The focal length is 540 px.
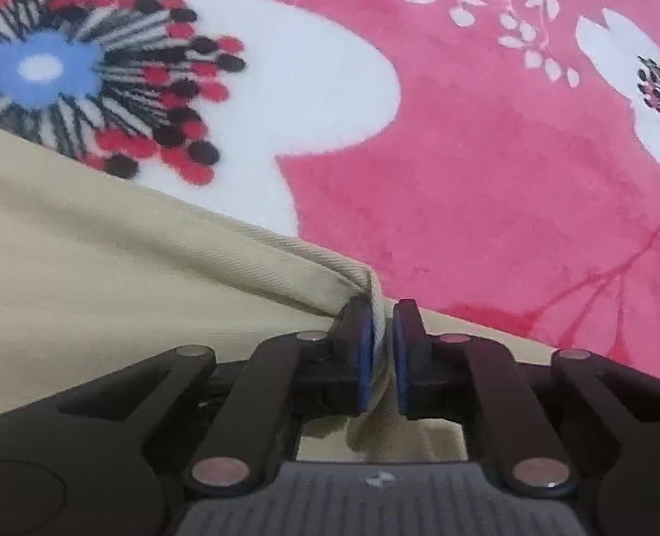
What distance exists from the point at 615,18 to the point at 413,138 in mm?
347

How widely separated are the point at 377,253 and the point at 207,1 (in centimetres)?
13.3

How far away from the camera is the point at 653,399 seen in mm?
68

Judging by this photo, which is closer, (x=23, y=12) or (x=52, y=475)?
(x=52, y=475)

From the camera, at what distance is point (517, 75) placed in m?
0.275

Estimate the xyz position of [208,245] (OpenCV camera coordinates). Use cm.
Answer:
(-3.1, -0.5, 13.6)

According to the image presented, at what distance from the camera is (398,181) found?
7.99 inches

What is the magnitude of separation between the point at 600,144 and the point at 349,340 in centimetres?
24.3

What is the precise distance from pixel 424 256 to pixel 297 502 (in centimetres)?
14.4

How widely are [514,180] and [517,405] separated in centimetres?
17.6

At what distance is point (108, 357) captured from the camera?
0.115 meters

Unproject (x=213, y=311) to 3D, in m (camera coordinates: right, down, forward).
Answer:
(-0.029, 0.011, 0.134)

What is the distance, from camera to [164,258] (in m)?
0.134

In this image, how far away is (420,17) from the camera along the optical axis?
26.5 centimetres

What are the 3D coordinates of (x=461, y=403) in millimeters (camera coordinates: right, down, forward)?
(22, 24, 92)

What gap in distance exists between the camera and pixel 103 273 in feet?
0.411

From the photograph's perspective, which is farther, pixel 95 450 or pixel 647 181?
pixel 647 181

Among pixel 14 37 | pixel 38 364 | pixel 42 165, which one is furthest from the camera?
pixel 14 37

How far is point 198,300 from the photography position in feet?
0.439

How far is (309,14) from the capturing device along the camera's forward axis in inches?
9.14

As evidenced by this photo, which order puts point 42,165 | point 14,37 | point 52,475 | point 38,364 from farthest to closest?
point 14,37
point 42,165
point 38,364
point 52,475

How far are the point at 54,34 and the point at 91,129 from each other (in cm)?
5.2

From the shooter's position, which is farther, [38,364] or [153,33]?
[153,33]
